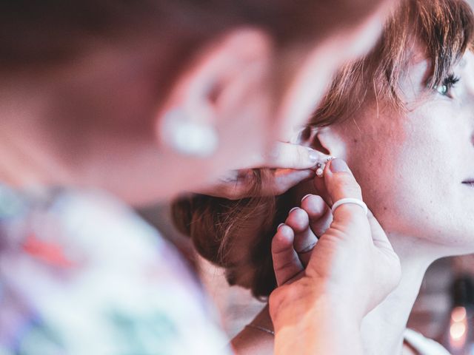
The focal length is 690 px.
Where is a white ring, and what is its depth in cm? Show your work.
Position in the image: (350, 201)
Edge pixels: (334, 203), (366, 205)
Size in pixels = sqrt((366 - 334)^2 + (205 - 203)^2) = 32 px
Real size ≈ 1.8 cm
Distance from the camera = focal length * real size / size in pixels = 690 * 1.8 / 32 = 38.8 cm
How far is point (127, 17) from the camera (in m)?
0.22
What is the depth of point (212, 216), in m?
0.46
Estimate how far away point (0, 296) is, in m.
0.23
